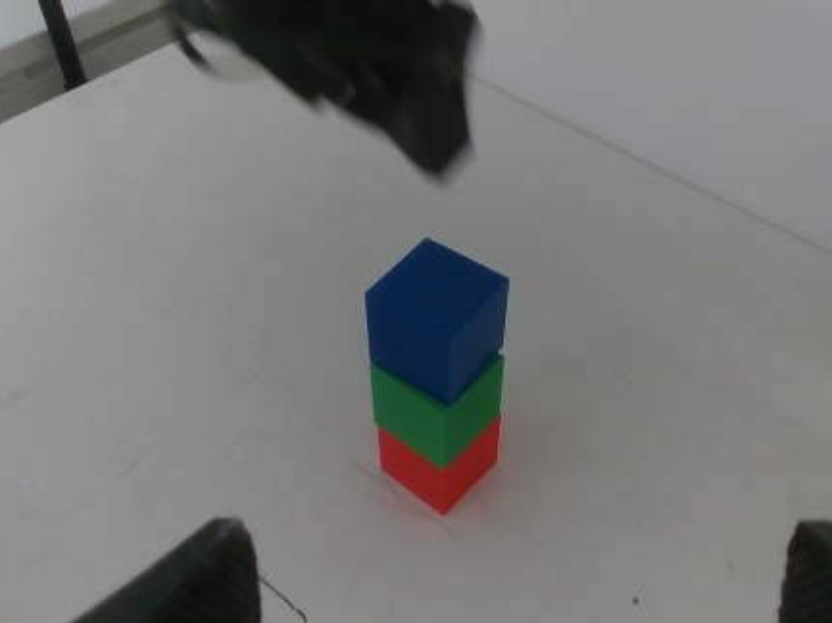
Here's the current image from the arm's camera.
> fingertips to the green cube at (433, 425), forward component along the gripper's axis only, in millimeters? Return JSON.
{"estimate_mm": 304}
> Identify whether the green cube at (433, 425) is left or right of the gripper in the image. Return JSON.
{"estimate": "left"}
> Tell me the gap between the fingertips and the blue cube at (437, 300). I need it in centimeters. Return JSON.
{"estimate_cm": 30}
